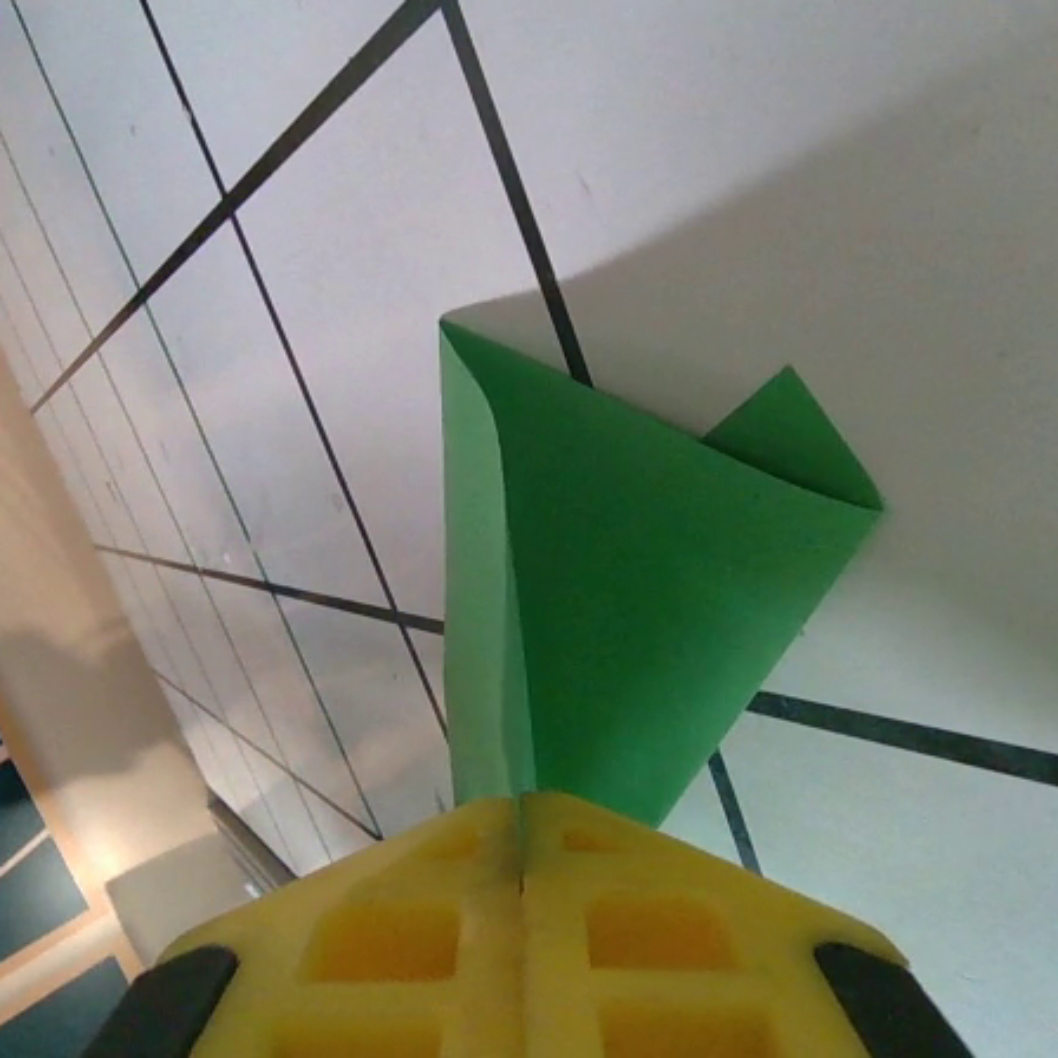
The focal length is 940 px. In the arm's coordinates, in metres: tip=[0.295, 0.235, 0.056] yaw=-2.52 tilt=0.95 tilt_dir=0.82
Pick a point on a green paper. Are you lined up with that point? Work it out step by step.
Green paper: at (636, 567)
Going straight down, the gripper lands at: (760, 681)
Error right in the picture ~ -0.015 m
Error up in the picture ~ 0.011 m
Picture right, in the arm's axes = (cos(yaw), sin(yaw)) = (cos(-2.52), sin(-2.52)) = (-0.813, -0.582)
Picture up, in the arm's axes = (-sin(yaw), cos(yaw)) = (0.582, -0.813)
Move = error right * picture right + error up * picture up = -0.015 * (-0.813, -0.582) + 0.011 * (0.582, -0.813) = (0.019, 0.000) m
Goal = tip + move = (0.295, 0.235) + (0.019, 0.000) = (0.314, 0.235) m
Distance to move = sqrt(0.019**2 + 0.000**2) = 0.019 m
Lined up (within 0.02 m)? 0.019 < 0.02, so yes
